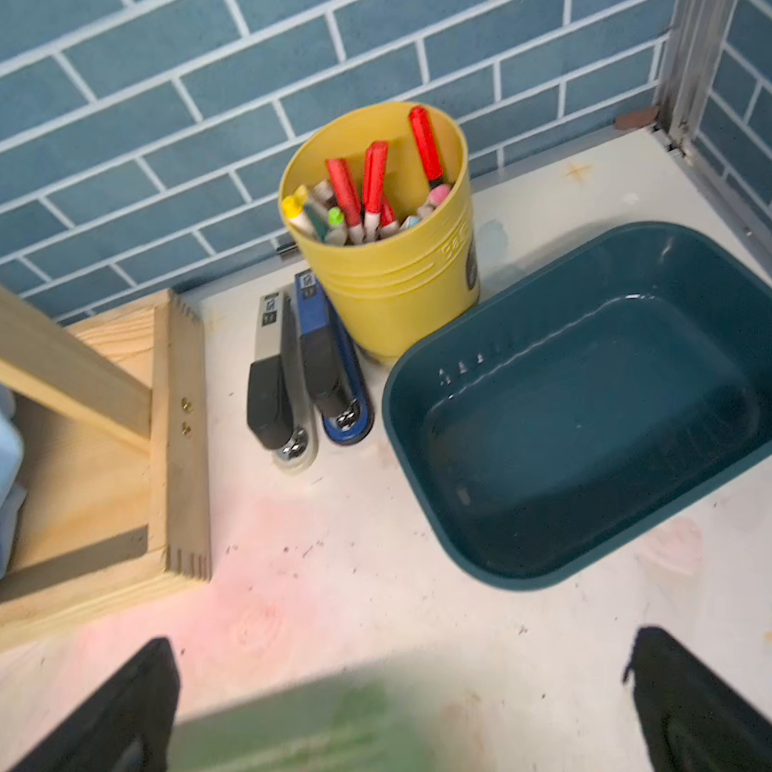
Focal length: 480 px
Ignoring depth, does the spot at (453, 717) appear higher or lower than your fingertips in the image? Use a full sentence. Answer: In the image, the spot at (453, 717) appears lower than the fingertips.
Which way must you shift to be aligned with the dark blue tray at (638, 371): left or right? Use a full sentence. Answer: The lateral correction needed for the dark blue tray at (638, 371) is to the right.
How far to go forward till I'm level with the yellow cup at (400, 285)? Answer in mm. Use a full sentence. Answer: The yellow cup at (400, 285) lies ahead of the gripper tips, along the gripper axis, by 224 mm.
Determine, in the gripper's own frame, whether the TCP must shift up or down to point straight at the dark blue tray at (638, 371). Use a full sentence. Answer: In the gripper's frame, the vertical direction toward the dark blue tray at (638, 371) is down.
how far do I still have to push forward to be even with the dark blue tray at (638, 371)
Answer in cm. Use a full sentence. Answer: The axial distance from the jaws to the dark blue tray at (638, 371) is 26.0 cm.
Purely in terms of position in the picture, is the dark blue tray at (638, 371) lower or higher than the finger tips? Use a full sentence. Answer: The dark blue tray at (638, 371) is higher in the picture.
